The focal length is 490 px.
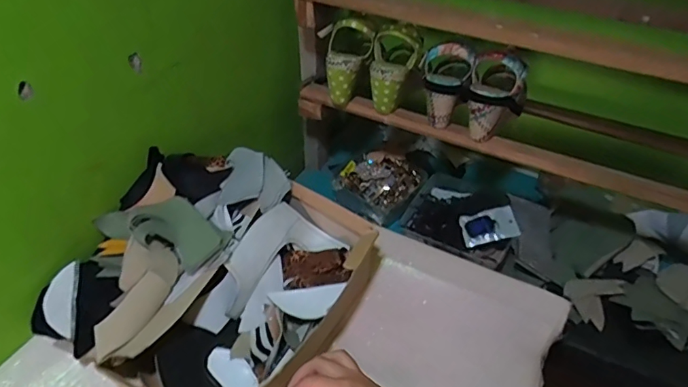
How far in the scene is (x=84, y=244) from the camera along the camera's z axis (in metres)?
0.68

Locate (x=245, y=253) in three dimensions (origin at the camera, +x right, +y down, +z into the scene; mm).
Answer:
(-131, 80, 655)

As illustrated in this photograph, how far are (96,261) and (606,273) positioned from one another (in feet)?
2.81

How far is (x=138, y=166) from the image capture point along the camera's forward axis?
72.0 centimetres

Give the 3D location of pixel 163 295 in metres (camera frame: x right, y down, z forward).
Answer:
(-0.228, 0.129, 0.623)

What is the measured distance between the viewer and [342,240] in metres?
0.74

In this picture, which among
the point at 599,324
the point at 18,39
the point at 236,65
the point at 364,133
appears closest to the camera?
the point at 18,39

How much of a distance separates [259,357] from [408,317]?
21.2 centimetres

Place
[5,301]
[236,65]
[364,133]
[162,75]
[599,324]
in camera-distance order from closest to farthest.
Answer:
[5,301] < [162,75] < [599,324] < [236,65] < [364,133]

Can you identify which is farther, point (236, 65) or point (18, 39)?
point (236, 65)

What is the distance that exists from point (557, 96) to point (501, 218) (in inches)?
13.48

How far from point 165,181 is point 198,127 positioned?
0.18m

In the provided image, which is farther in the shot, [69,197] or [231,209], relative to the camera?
[231,209]

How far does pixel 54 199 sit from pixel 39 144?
7.6 centimetres

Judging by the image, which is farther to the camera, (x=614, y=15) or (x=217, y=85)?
(x=217, y=85)

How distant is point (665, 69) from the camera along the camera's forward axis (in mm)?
634

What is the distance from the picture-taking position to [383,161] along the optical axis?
3.497ft

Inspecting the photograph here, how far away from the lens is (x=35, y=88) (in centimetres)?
54.8

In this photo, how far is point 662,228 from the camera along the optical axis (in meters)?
0.98

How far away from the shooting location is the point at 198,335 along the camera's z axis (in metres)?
0.64

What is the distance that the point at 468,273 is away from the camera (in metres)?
0.74

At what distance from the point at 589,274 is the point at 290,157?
0.66m

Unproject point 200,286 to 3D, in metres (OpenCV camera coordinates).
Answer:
(-0.184, 0.120, 0.634)
